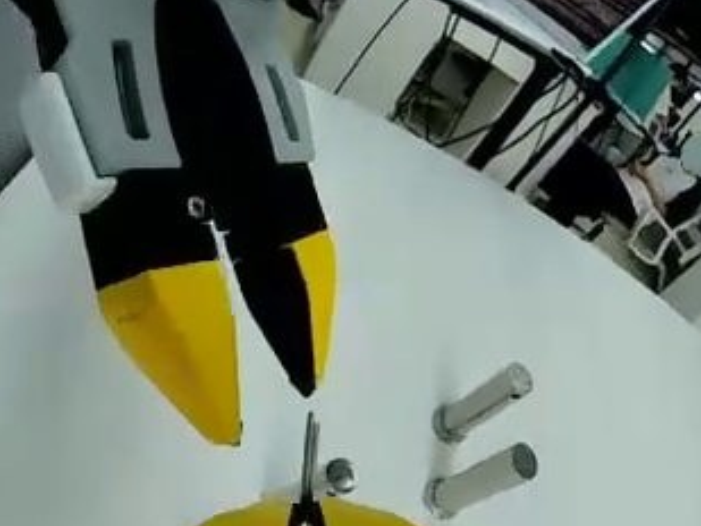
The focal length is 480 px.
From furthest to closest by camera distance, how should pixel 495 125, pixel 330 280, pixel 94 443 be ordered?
1. pixel 495 125
2. pixel 94 443
3. pixel 330 280

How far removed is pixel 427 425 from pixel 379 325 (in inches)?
2.78

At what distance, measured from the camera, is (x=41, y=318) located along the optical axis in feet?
0.63

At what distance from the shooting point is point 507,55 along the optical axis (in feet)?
5.95

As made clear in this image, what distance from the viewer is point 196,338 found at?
0.10m

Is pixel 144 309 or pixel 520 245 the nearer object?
pixel 144 309

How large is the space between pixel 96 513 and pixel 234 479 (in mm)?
65

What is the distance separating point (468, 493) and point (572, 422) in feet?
0.59

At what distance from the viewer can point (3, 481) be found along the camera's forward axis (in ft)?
0.46

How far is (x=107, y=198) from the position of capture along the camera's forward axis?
0.09 metres

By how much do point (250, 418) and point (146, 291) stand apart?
146mm

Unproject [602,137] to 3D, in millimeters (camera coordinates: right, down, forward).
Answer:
(1442, -715, 2395)

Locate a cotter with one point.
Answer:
[307,456]

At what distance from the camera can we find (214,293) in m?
0.10

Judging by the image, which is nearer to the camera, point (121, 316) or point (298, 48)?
point (121, 316)

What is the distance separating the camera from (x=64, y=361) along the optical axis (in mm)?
186

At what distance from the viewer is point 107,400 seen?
0.19 m

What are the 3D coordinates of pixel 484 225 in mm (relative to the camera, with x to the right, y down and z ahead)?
(136, -38, 475)
